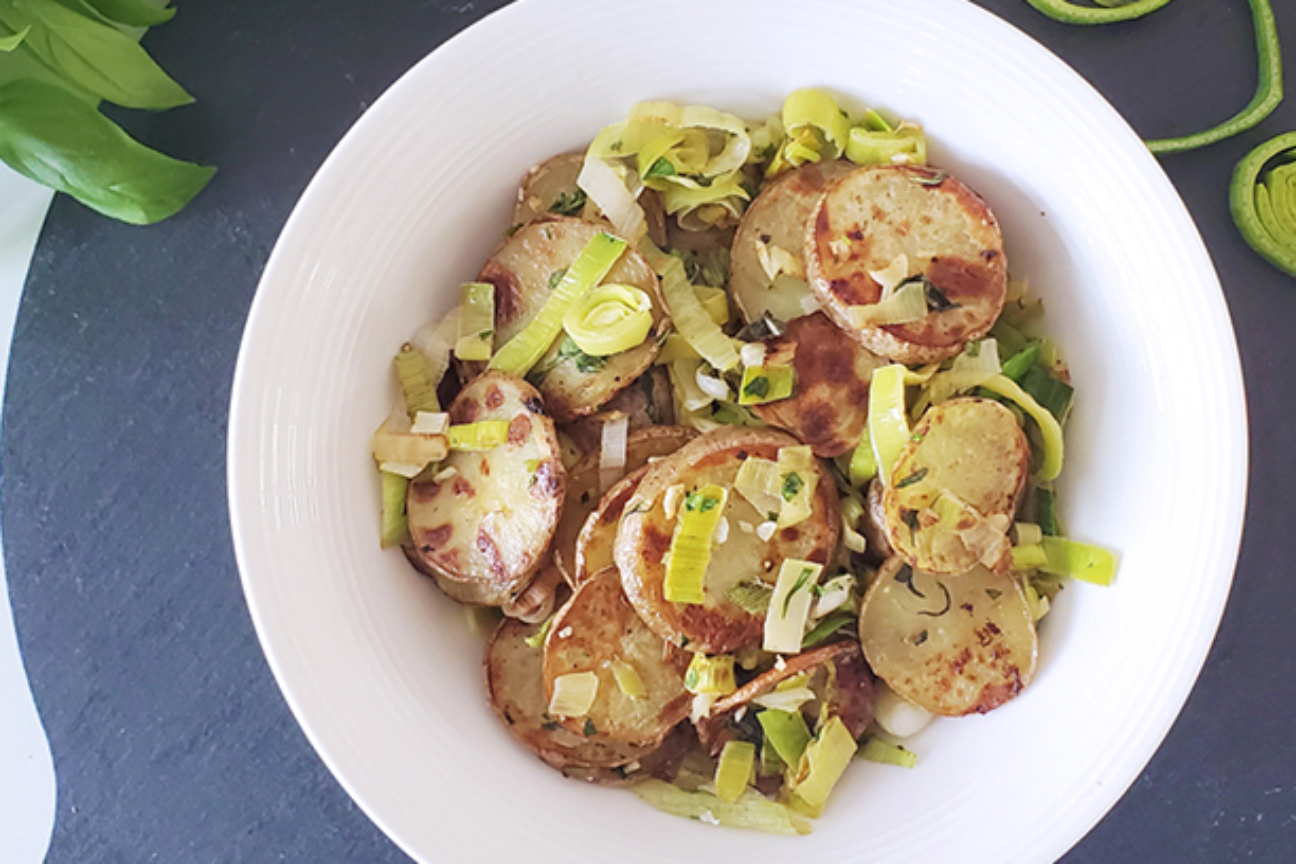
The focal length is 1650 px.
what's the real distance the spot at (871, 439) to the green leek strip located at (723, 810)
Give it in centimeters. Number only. 9.9
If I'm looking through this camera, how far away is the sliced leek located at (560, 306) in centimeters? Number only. 39.9
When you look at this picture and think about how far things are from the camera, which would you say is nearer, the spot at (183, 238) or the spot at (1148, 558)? spot at (1148, 558)
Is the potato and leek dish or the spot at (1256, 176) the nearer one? potato and leek dish
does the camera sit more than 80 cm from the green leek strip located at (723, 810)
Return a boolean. False
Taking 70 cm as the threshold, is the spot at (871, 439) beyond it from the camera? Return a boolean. False
